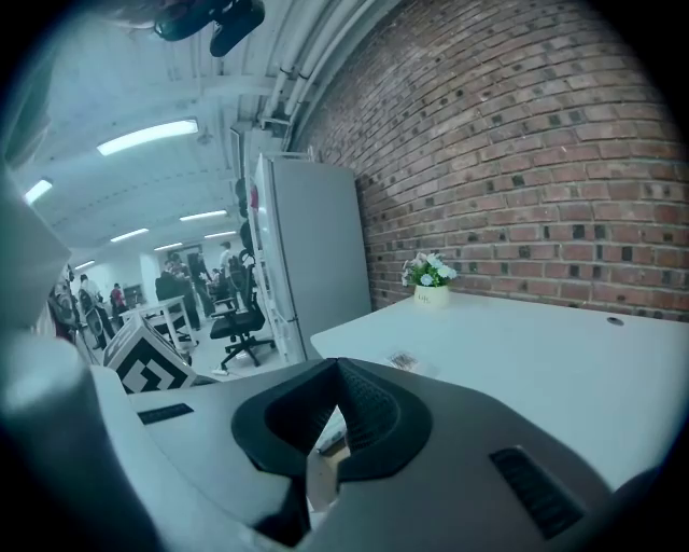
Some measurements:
**Depth estimate for the spot at (332, 177), please. Roughly is fine.**
approx. 83 centimetres

**Please report the distance between the lens and the spot at (482, 193). Roughly is fine.**
approx. 44 centimetres

**Estimate the true distance between the spot at (426, 315) and the spot at (244, 355). Roughly is fine.**
approx. 198 centimetres

**Quick one: the spot at (244, 355) or the spot at (237, 226), which is farther out from the camera?**
the spot at (237, 226)

**Estimate the distance between the camera and the spot at (205, 343). Roughly is fine.**
approx. 193 centimetres

**Estimate depth: the spot at (300, 135). Roughly is fine.**
approx. 153 centimetres

